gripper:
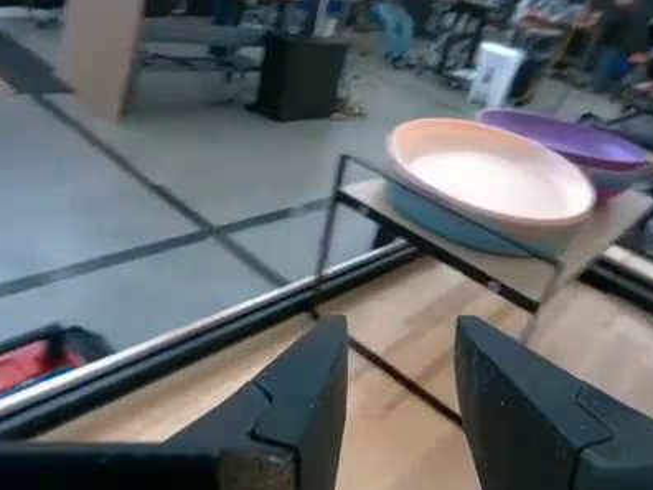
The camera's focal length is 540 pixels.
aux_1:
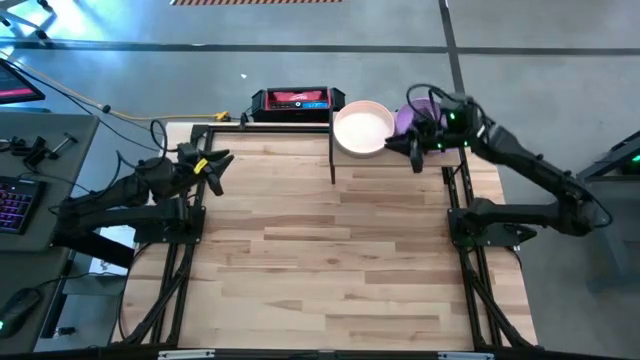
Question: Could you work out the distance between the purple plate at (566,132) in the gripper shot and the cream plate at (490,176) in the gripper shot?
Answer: 25 cm.

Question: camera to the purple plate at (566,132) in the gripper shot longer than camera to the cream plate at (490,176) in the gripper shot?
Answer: Yes.

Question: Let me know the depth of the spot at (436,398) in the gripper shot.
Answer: 48 cm.

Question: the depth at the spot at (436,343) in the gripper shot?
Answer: 55 cm.

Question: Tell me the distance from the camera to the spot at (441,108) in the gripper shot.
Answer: 452 cm.

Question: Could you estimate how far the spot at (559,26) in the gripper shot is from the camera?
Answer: 398 cm.

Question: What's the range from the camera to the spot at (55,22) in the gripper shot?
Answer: 484 cm.

